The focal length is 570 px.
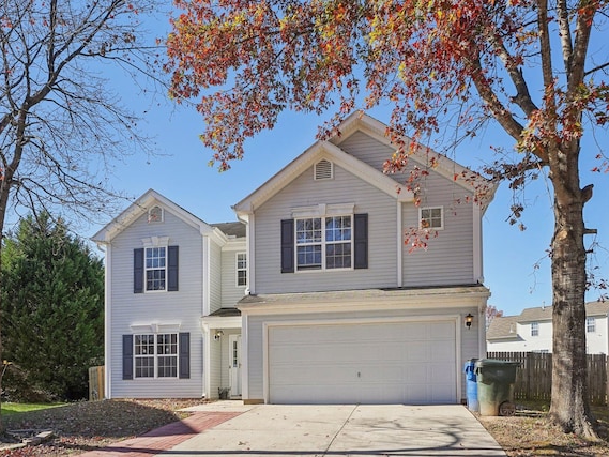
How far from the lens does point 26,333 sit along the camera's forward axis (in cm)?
2212

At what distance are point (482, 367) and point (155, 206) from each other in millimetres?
11739

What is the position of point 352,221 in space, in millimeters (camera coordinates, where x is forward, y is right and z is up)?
(15405, 1293, 201)

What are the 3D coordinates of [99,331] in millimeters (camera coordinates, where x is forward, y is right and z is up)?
(24007, -8614, -4307)

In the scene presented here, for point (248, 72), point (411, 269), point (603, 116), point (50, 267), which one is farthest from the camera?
point (50, 267)

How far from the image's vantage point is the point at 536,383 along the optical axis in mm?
16171

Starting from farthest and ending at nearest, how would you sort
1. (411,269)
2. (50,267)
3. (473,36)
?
(50,267), (411,269), (473,36)

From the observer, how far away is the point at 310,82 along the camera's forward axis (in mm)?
11368

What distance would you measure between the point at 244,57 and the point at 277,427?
703cm

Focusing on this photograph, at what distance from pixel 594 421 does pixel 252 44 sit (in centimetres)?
887

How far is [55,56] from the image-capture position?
11196mm

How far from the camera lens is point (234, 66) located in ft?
36.0

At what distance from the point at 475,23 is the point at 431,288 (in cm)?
737

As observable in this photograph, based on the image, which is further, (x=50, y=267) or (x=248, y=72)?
(x=50, y=267)

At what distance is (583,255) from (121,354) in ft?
47.3

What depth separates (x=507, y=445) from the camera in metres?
8.72

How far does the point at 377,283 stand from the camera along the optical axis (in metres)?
15.0

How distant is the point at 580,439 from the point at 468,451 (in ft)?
6.74

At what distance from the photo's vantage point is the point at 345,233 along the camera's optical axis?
610 inches

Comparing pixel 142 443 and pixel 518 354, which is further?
pixel 518 354

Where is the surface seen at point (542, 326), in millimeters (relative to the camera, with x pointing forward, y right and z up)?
(41643, 17214, -7133)

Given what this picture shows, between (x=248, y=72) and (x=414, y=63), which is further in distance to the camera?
(x=248, y=72)

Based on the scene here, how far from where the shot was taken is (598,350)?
37246mm
